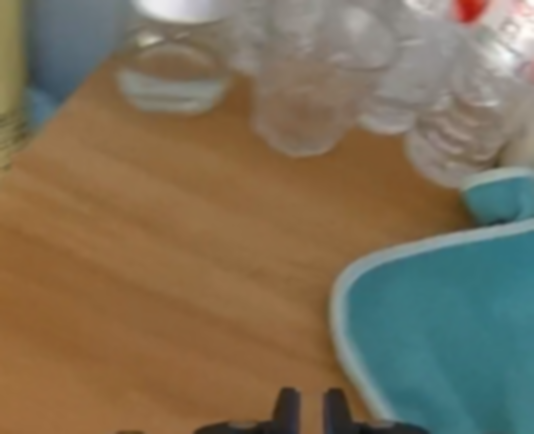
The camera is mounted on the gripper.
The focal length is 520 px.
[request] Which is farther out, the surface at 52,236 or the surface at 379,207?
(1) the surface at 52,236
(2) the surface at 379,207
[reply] (2)
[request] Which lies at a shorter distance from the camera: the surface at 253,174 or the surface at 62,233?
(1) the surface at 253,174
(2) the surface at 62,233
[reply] (2)
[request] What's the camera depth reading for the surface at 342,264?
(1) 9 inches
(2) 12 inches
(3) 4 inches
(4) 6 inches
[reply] (2)
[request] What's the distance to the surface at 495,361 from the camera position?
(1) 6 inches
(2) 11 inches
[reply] (2)
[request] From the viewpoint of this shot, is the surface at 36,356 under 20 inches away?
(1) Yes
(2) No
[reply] (1)
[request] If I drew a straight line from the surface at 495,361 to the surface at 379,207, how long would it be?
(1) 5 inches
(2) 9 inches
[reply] (1)
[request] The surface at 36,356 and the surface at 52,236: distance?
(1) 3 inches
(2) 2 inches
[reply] (1)
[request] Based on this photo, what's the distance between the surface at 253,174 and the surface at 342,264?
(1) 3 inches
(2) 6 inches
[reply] (1)
